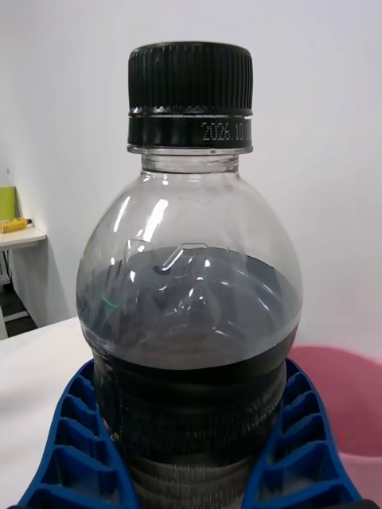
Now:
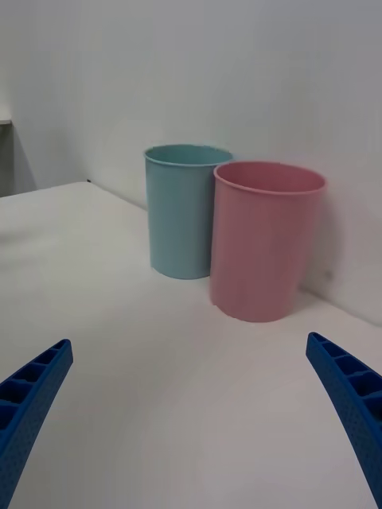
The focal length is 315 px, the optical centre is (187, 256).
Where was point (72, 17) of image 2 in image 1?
[100, 157]
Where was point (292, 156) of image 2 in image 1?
[354, 337]
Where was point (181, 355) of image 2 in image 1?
out of view
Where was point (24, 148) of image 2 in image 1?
[56, 262]
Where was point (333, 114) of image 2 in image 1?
out of view
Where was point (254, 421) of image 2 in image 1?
out of view
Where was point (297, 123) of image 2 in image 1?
[357, 299]
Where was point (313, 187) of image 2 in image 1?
out of view
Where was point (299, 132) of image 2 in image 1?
[362, 310]
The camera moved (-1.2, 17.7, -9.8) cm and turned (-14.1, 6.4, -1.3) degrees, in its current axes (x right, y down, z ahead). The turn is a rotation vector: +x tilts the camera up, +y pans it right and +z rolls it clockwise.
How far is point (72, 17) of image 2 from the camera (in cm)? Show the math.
In image 1: (100, 157)
Lens distortion: too large to triangulate
Depth ~ 87.2 cm
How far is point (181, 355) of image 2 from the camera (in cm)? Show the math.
In image 1: out of view, so can't triangulate
Depth ~ 44.4 cm
